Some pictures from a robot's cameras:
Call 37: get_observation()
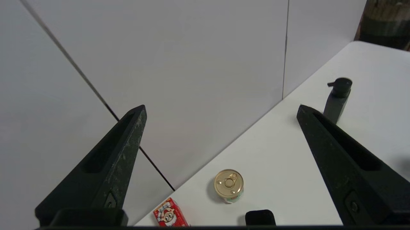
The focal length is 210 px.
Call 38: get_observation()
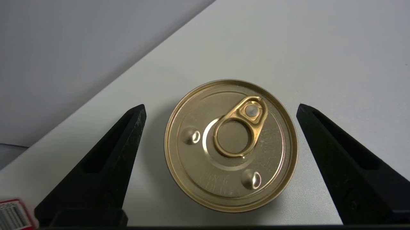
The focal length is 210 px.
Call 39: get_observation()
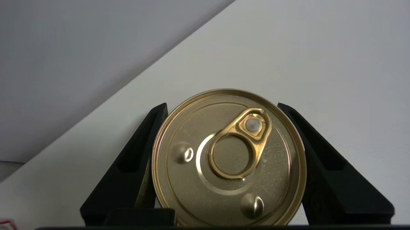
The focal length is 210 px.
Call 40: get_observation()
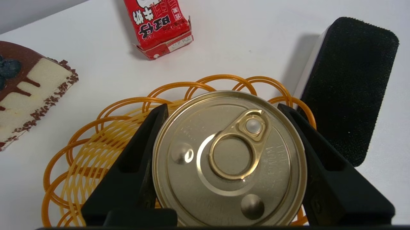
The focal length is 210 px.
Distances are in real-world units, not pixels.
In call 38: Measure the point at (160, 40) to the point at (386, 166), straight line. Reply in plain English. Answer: The vector from the point at (160, 40) to the point at (386, 166) has a length of 164 millimeters.
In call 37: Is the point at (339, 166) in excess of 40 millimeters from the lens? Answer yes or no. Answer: yes
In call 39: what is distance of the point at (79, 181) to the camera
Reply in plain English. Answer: The point at (79, 181) sits 130 millimeters from the camera.
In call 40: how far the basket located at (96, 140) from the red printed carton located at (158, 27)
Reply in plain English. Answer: Taking depth into account, the basket located at (96, 140) and the red printed carton located at (158, 27) are 116 millimeters apart.
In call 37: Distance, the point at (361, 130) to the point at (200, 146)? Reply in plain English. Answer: Measured in 3D, the distance from the point at (361, 130) to the point at (200, 146) is 404 millimeters.
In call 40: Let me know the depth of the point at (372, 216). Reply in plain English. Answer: The point at (372, 216) is at a depth of 62 millimeters.
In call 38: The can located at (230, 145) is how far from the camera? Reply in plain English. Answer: Seen from the camera, the can located at (230, 145) lies at a depth of 111 millimeters.
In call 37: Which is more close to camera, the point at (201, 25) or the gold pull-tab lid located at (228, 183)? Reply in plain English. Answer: Of the point at (201, 25) and the gold pull-tab lid located at (228, 183), the lower depth value goes to the point at (201, 25).
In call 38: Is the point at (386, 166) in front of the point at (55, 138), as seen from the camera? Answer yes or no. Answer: yes
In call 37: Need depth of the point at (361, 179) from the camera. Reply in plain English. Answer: From the look of it, the point at (361, 179) is 72 millimeters from the camera.
